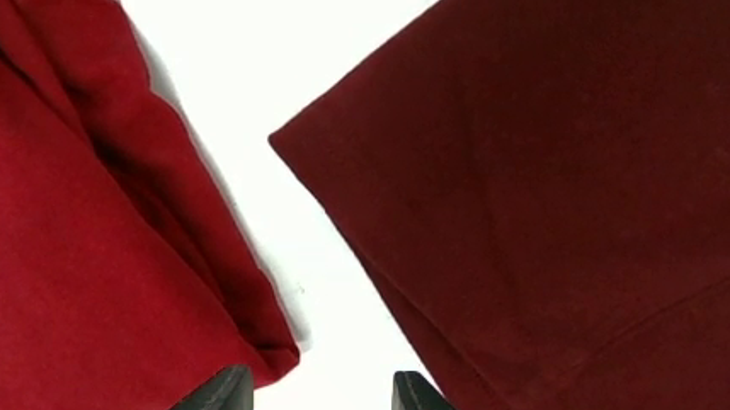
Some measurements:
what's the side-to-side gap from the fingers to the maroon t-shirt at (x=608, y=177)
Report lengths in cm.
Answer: right: 8.0 cm
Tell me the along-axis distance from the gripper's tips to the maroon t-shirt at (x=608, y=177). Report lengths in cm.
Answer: approx. 6.6 cm
